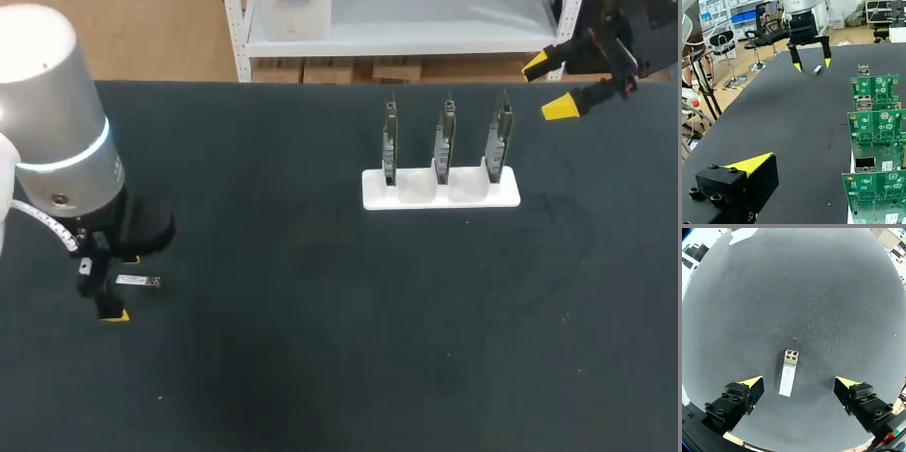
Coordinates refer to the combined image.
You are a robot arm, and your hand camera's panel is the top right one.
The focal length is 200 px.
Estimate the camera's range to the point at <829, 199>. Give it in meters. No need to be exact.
Estimated at 0.29 meters.
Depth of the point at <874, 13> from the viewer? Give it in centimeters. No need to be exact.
Approximately 302 centimeters.
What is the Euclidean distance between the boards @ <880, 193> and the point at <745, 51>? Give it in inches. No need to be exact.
170 inches
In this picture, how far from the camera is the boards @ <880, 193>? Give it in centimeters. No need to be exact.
Around 15 centimeters.
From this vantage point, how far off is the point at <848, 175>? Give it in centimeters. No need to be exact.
I'd estimate 14 centimeters.
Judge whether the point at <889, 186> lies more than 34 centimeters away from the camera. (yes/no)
No
